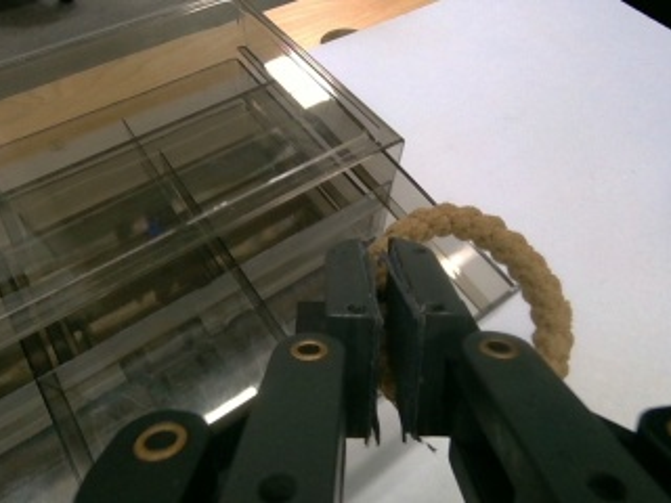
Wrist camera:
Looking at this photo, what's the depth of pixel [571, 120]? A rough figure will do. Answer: About 14 inches.
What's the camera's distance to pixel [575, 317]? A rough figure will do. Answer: About 10 inches.
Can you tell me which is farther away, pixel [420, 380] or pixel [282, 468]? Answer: Pixel [420, 380].
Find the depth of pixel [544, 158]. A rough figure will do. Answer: About 13 inches.
